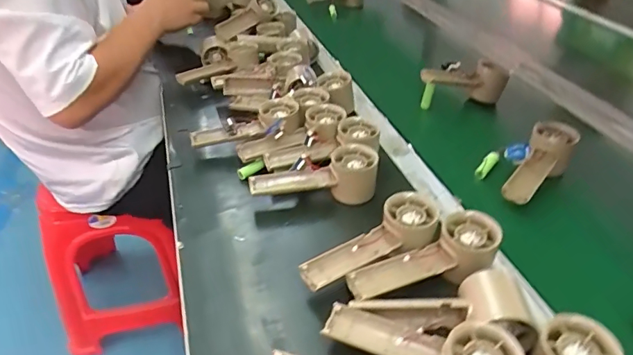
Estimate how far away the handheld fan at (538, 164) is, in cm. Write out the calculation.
Edge pixels: (562, 122), (518, 205)
Physical size: about 12.0 cm
Size in pixels = sqrt((562 - 518)^2 + (205 - 122)^2) = 94 px
Focal length: about 460 px
Depth = focal length * physical size / size in pixels = 460 * 12.0 / 94 = 58.7 cm
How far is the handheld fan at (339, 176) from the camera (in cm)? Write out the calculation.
Edge pixels: (248, 178), (375, 190)
Physical size: about 15.9 cm
Size in pixels = sqrt((375 - 248)^2 + (190 - 178)^2) = 128 px
Depth = focal length * physical size / size in pixels = 460 * 15.9 / 128 = 57.1 cm
